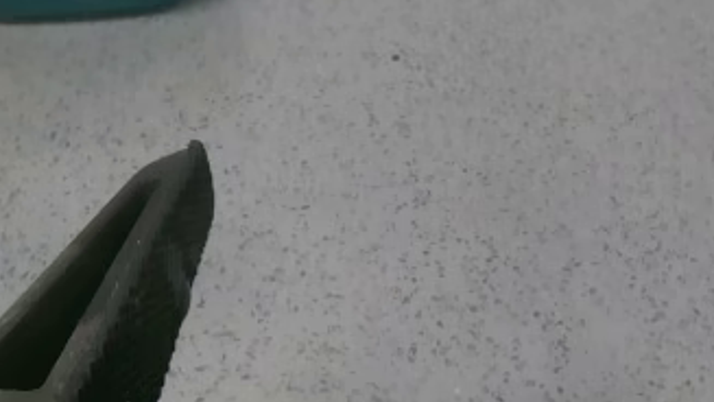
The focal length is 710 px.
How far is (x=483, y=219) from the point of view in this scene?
35.5cm

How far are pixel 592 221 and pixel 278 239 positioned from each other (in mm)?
158

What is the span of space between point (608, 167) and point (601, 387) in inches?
5.58

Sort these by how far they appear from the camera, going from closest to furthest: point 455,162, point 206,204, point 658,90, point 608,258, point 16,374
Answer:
point 16,374 → point 206,204 → point 608,258 → point 455,162 → point 658,90

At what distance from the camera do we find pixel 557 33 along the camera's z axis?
47.8 cm

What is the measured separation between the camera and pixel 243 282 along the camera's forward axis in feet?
1.077

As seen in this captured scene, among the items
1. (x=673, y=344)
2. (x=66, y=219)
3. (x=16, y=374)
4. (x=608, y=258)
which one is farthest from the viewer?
(x=66, y=219)

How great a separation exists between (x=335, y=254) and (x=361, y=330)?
4.6 cm

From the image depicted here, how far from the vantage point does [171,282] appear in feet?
0.323

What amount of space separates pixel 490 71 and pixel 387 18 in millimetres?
88

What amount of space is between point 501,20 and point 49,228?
0.315 metres

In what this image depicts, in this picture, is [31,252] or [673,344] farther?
[31,252]

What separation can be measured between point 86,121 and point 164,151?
0.182ft

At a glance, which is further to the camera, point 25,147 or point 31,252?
point 25,147

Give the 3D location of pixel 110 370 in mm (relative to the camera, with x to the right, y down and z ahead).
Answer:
(-27, 19, 80)

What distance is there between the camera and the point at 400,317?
0.312m

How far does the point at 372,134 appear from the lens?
1.326 ft

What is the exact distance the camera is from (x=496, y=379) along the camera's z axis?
28.9 centimetres

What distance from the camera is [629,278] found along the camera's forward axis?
327 mm

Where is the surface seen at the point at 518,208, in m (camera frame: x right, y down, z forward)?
(0.084, 0.004, 0.360)

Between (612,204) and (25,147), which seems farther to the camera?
(25,147)

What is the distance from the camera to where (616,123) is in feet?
1.344

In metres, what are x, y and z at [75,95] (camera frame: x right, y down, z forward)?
(-0.165, -0.062, 0.431)
